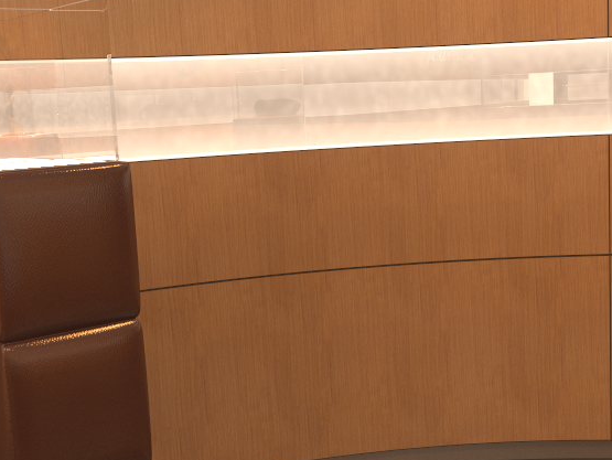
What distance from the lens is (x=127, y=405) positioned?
9.87ft

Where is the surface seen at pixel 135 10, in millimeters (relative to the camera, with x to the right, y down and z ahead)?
(-660, -848, 3792)

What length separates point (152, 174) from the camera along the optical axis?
388 cm

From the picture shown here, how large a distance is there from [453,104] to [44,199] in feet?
6.50

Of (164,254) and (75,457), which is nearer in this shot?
(75,457)

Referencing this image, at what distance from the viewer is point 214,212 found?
3998mm

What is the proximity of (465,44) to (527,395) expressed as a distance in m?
1.56

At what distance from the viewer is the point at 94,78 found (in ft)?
9.56

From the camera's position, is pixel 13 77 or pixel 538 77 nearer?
pixel 13 77

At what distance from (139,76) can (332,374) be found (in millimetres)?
1496

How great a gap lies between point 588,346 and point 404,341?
31.7 inches

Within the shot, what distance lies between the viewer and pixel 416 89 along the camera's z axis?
13.6 ft

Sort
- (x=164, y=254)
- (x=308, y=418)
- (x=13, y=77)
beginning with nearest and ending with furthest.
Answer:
(x=13, y=77) < (x=164, y=254) < (x=308, y=418)

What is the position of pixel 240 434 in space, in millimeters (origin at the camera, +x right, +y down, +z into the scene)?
(-276, 865, 4140)

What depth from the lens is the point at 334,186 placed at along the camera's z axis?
4131 mm

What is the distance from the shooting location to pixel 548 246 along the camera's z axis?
422 cm

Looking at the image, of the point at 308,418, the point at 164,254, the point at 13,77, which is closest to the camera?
the point at 13,77

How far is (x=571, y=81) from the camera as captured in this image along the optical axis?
412 centimetres

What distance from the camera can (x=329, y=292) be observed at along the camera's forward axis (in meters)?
4.18

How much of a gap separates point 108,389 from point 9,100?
0.90 meters

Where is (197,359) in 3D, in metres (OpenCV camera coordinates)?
(-0.45, 0.53, 4.04)

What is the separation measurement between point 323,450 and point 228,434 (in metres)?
0.44

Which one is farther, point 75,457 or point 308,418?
point 308,418
